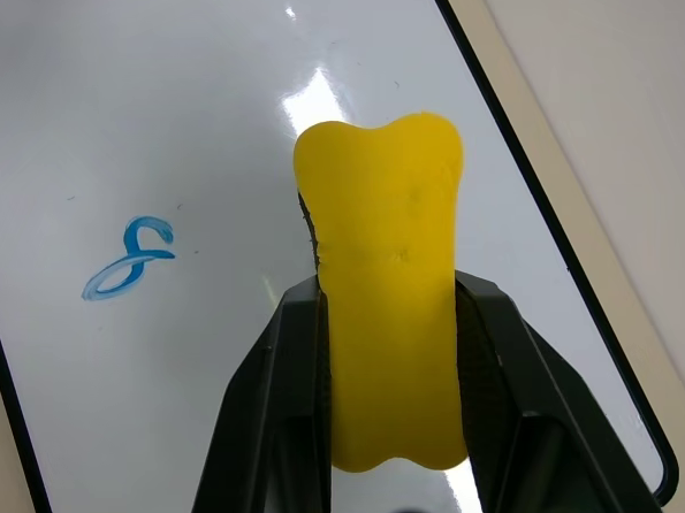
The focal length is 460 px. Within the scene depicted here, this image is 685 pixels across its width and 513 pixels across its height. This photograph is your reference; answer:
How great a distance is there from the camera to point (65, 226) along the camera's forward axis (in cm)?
14.4

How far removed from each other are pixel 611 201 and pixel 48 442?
0.638ft

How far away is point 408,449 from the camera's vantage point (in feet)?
0.282

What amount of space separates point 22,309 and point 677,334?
0.209 metres

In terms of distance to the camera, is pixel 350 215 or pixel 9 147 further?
pixel 9 147

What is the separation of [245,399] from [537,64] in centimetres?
15.3

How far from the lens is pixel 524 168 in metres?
0.151

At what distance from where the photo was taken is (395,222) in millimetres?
89

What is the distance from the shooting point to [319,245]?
9.0 centimetres

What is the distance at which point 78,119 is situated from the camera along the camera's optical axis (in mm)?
148

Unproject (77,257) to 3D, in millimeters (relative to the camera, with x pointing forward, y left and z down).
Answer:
(142, 84, 0)

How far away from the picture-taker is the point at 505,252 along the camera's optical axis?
0.468 ft

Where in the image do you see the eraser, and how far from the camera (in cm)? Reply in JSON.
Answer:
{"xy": [383, 283], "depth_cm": 8.8}

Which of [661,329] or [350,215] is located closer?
[350,215]

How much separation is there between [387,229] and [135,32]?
125mm

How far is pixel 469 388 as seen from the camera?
0.263 feet

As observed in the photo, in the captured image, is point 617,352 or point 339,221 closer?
point 339,221

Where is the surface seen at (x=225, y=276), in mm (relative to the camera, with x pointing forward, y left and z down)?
(142, 37, 6)
